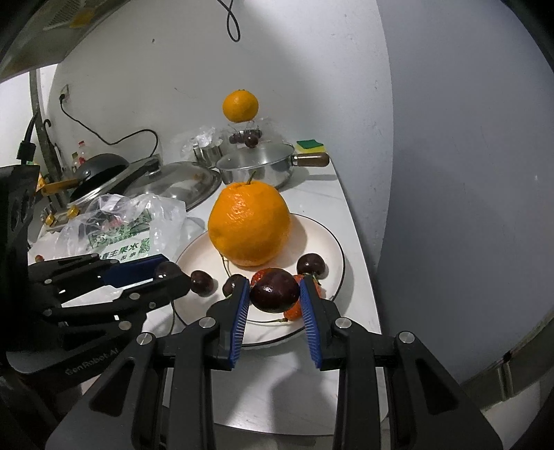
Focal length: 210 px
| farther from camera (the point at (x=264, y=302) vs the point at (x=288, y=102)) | the point at (x=288, y=102) |
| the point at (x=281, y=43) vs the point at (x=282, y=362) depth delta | 314 millimeters |
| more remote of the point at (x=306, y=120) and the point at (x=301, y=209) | the point at (x=306, y=120) |
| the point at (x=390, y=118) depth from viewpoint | 555 millimeters |
